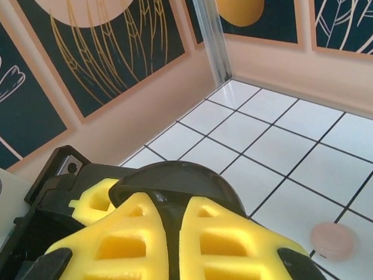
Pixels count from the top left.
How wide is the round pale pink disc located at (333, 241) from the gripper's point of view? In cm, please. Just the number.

5.4

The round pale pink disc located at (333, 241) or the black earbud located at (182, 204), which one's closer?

black earbud

